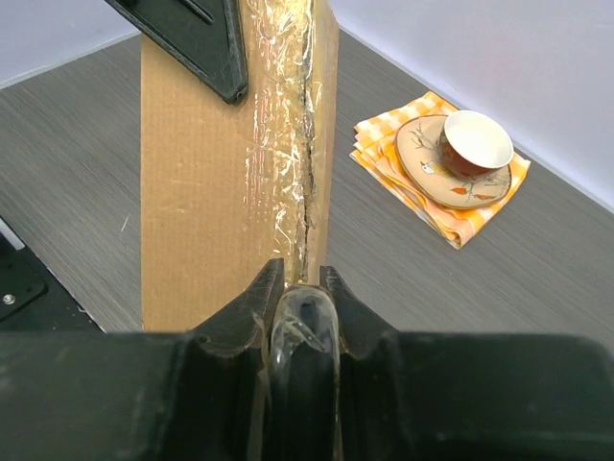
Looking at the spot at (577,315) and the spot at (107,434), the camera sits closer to the spot at (107,434).
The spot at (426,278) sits 52.7 cm from the camera.
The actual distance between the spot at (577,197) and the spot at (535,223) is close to 12.3 cm.
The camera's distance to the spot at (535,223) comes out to 61.4 cm.
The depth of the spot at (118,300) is 44.3 cm.
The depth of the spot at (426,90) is 73.9 cm.
